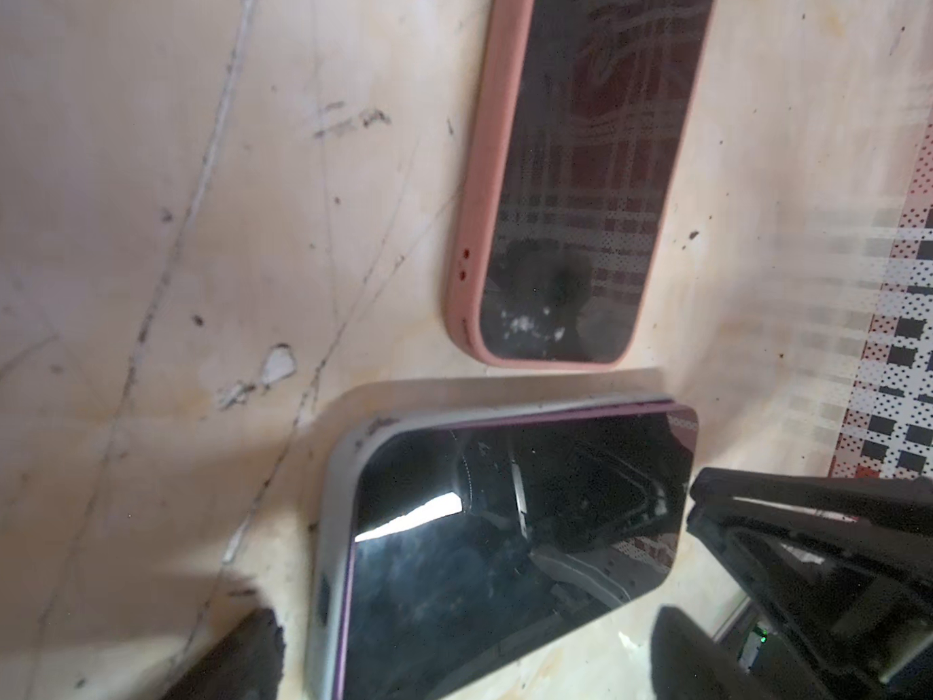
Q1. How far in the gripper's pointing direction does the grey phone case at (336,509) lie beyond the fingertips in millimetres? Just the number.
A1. 12

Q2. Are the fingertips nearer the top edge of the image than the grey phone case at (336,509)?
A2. No

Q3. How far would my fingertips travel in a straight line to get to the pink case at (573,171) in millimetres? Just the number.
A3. 103

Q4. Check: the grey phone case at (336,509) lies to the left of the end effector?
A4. Yes

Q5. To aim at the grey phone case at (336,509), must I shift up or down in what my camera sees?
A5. up

